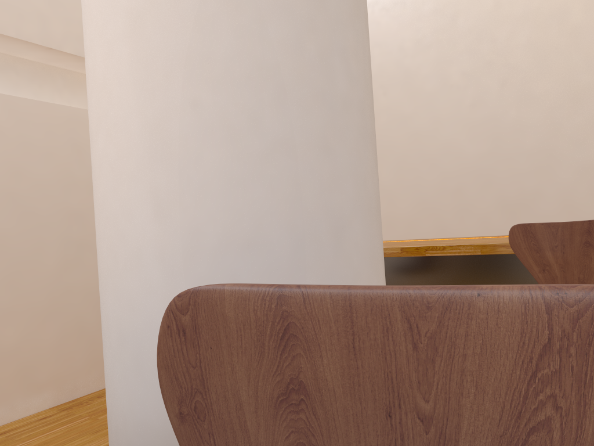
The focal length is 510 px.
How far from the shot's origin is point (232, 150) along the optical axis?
0.59 m

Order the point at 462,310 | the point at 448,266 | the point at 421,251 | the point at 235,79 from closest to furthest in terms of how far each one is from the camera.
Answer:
the point at 462,310 → the point at 235,79 → the point at 421,251 → the point at 448,266

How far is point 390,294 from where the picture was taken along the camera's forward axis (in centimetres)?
35

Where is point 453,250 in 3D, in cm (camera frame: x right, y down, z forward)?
(70, 12, 230)

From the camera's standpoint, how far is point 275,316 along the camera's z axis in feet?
1.29

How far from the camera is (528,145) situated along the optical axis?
14.6ft

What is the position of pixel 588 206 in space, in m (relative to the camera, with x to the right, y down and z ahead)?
(2.39, -0.14, 4.22)

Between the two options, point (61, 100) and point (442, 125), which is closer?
point (61, 100)

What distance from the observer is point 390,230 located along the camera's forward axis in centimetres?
512

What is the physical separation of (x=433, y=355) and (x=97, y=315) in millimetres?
2474

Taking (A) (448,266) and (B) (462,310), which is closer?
(B) (462,310)

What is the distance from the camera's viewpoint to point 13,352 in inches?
85.4

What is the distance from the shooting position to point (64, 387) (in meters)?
2.36

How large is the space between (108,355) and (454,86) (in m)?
4.65

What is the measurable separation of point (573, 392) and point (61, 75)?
9.53 ft

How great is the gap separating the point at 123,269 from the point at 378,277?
0.33 m

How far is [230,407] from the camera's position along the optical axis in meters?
0.40

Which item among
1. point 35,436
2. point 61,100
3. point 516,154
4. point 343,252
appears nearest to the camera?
point 343,252

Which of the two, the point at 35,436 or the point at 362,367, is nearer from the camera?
the point at 362,367

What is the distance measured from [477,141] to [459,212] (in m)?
0.66

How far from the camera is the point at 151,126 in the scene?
1.99 feet

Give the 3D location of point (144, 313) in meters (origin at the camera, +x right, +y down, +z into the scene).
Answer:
(-0.18, 0.11, 0.62)

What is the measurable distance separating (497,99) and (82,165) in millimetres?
3589
